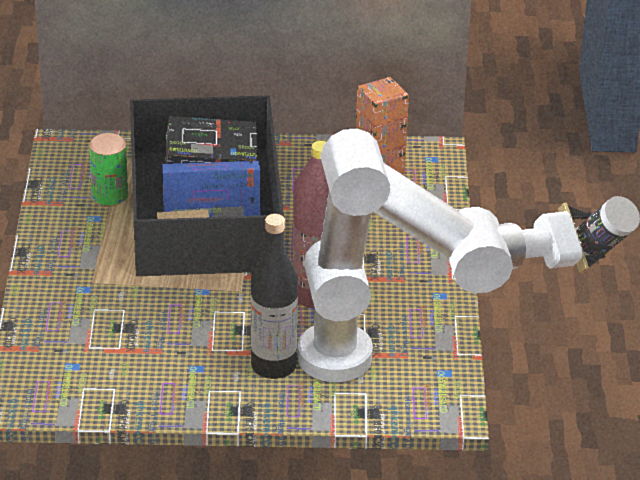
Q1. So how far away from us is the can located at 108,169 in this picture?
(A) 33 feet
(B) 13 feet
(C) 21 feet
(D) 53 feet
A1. (B)

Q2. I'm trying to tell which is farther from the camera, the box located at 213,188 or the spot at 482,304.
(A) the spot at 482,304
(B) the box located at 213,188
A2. (A)

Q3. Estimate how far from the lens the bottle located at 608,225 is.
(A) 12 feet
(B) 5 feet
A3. (A)

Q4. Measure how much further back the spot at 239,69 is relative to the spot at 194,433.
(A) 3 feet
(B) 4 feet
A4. (A)

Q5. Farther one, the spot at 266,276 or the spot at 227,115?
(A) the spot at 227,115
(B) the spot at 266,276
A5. (A)

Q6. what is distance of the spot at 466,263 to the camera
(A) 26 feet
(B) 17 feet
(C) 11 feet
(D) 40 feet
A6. (C)

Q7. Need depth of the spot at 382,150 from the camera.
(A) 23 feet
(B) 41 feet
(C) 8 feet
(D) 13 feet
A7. (D)

